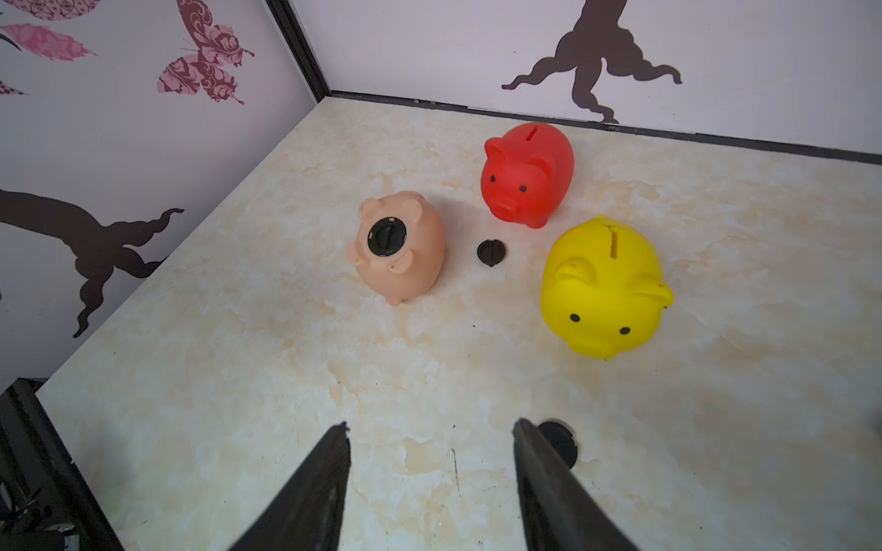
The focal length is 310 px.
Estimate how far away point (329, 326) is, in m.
0.399
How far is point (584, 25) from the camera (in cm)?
43.5
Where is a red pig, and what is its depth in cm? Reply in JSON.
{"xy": [528, 177], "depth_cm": 33.5}
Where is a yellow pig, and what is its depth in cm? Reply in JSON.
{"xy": [603, 291], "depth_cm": 24.3}
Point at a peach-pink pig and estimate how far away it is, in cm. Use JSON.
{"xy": [405, 267], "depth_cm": 30.7}
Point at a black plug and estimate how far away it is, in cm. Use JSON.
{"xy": [387, 236], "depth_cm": 33.2}
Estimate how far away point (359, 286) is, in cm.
42.0
